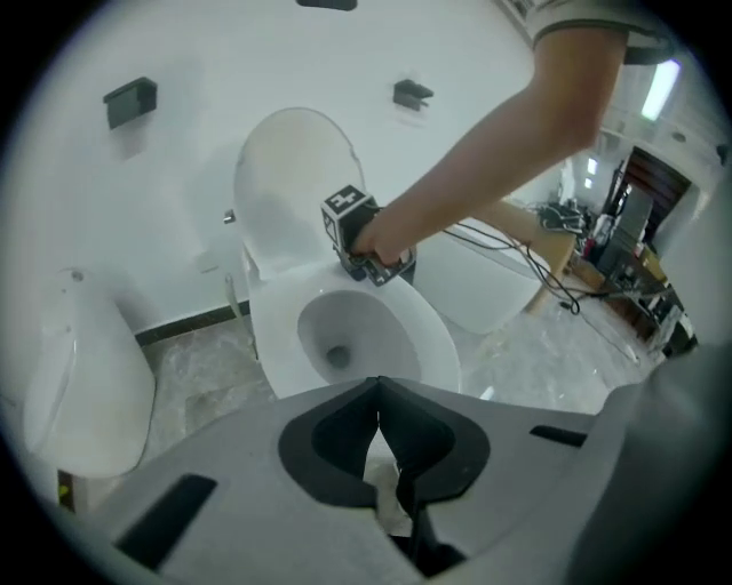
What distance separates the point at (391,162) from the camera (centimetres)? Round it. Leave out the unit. 75
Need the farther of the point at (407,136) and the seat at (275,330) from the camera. point at (407,136)
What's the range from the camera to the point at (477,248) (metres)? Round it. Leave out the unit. 0.65
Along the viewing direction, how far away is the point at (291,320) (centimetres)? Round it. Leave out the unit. 33
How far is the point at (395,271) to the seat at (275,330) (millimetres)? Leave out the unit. 243
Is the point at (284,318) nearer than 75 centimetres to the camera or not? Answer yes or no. yes
